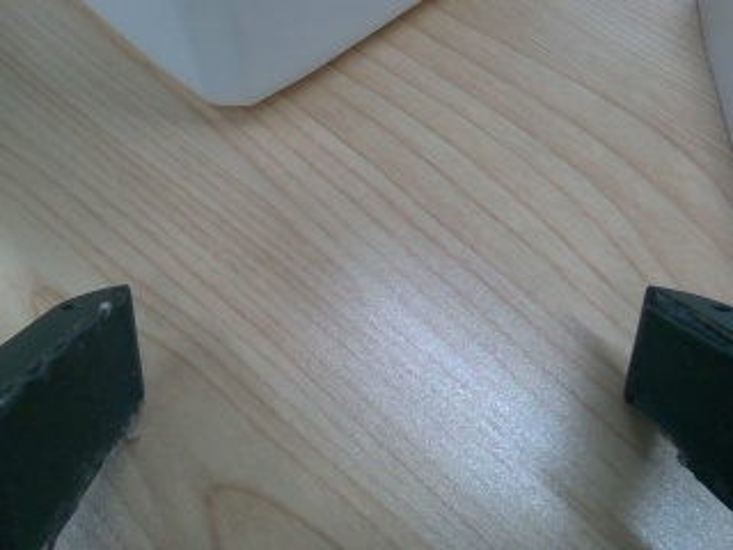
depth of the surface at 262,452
about 91 millimetres
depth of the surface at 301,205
about 116 millimetres
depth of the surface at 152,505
about 86 millimetres
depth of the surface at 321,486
about 89 millimetres
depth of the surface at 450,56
about 140 millimetres
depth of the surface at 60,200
about 114 millimetres
